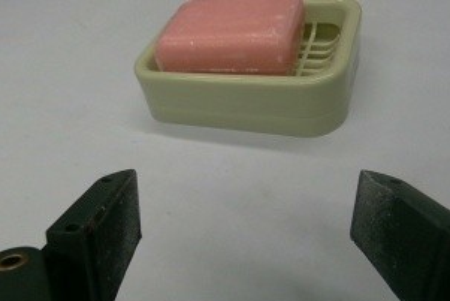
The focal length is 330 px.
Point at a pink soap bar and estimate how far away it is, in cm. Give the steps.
Pixel: (225, 36)
Edge pixels: (160, 37), (301, 37)
Apparent span = 301 - 160 = 141 px
Actual span ~ 7.5 cm
Distance from the camera = focal length * actual span / apparent span = 330 * 7.5 / 141 = 17.6 cm
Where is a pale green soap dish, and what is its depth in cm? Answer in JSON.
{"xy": [293, 105], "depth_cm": 15.8}
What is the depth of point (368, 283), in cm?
12.1
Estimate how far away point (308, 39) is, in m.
0.201
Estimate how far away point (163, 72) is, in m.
0.180
